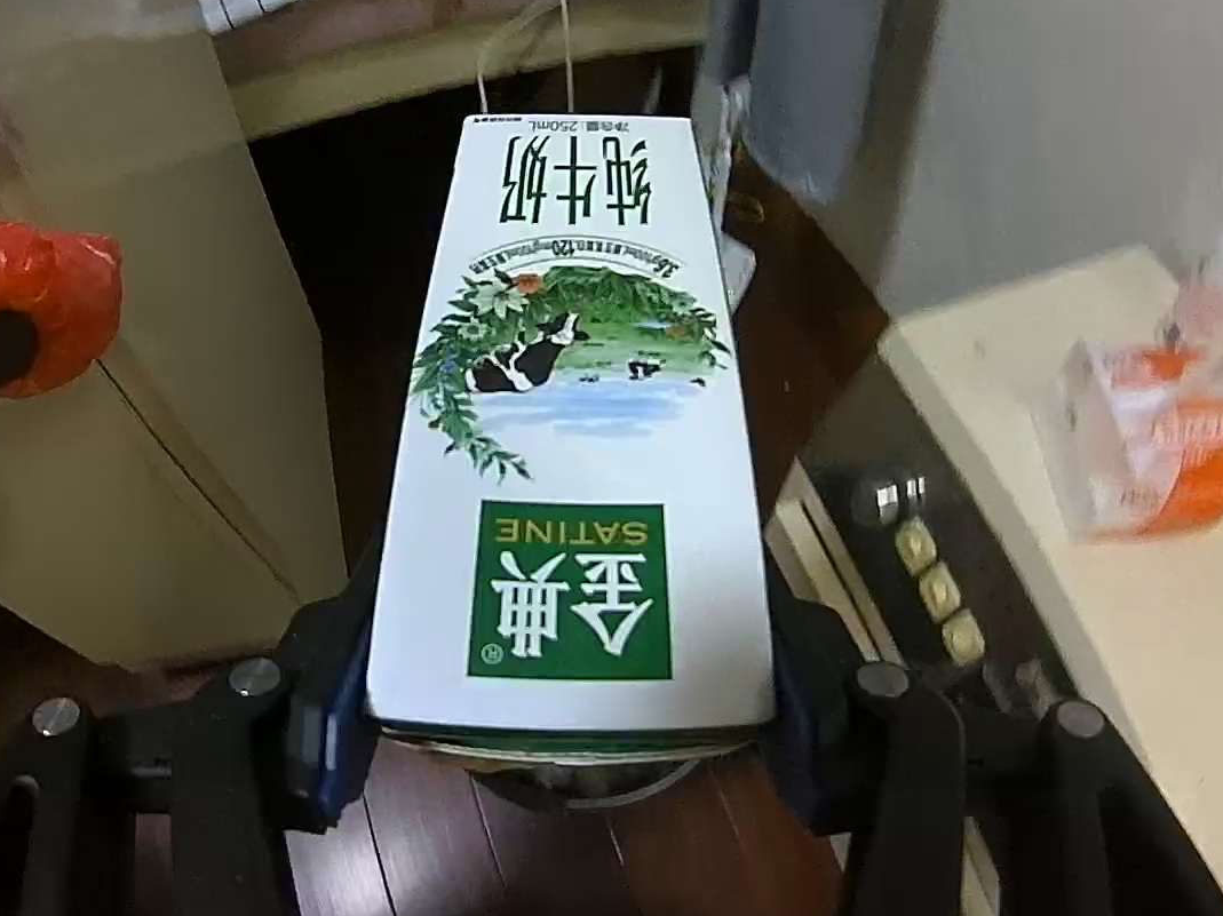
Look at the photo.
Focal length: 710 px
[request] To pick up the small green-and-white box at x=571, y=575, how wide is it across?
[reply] I'd say 5.0 cm.
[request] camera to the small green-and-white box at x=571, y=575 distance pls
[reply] I'd say 8.7 cm.
